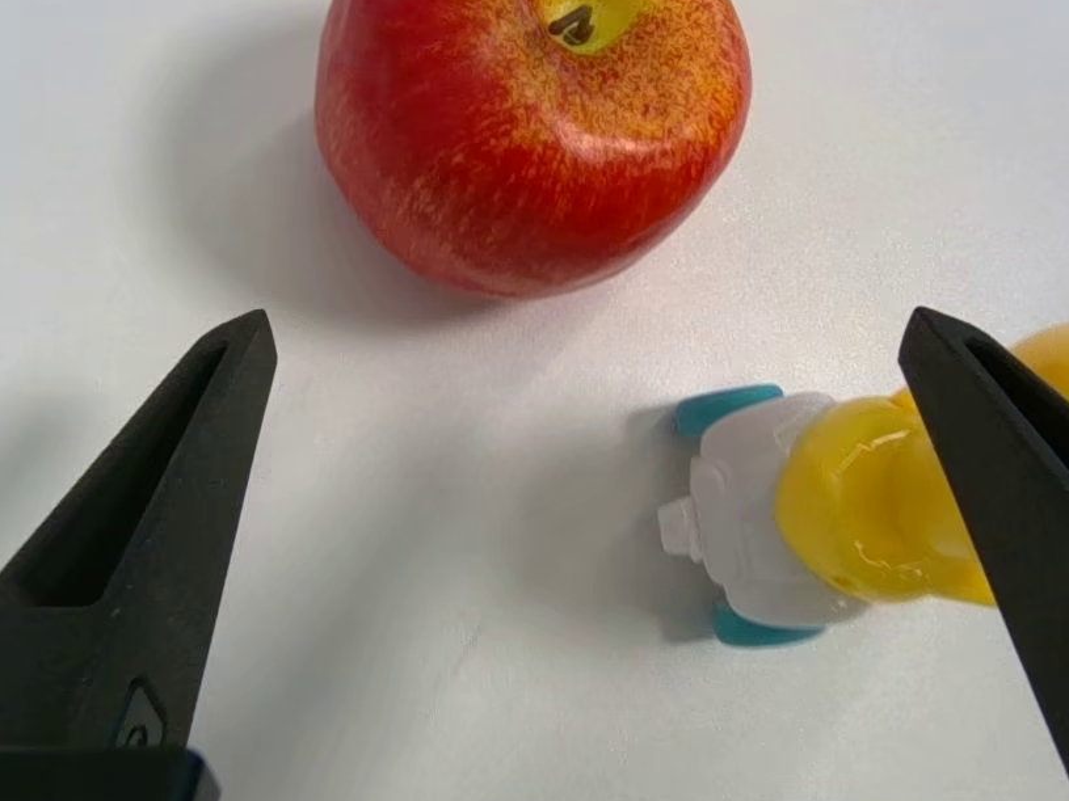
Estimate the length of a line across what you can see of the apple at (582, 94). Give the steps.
Real size: about 8.0 cm
Edge pixels: (316, 94), (749, 94)
Apparent size = 749 - 316 = 433 px
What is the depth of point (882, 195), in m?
0.245
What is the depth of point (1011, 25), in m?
0.276
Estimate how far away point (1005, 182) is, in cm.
26.1
